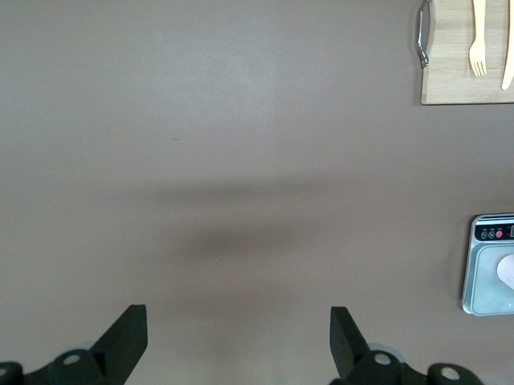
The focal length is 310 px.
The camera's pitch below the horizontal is 78°.
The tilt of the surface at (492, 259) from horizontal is 4°.
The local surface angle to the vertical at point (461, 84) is 87°.
